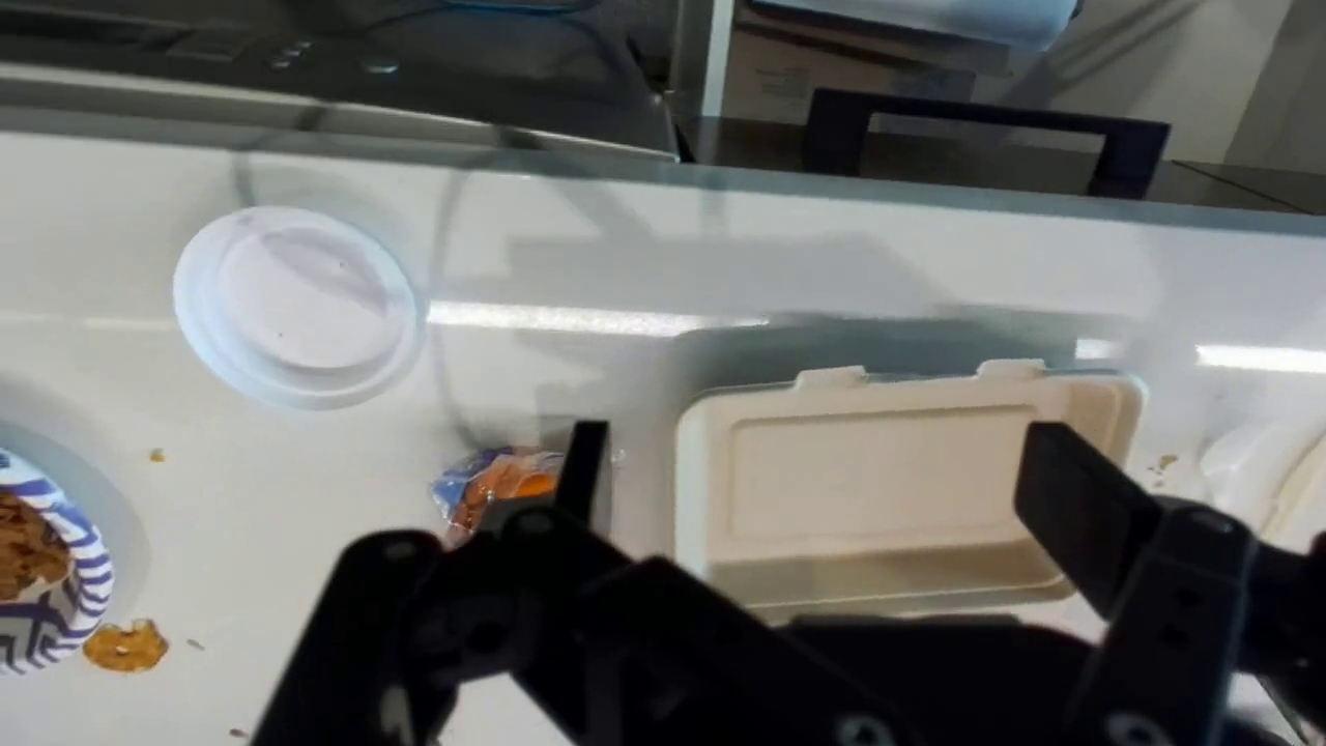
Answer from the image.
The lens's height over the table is 313 mm.
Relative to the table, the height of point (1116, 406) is 24 mm.
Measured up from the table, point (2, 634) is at 23 mm.
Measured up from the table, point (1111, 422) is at 22 mm.
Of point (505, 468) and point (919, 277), point (505, 468) is higher.
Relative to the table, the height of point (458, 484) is 26 mm.
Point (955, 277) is 0 mm above the table.
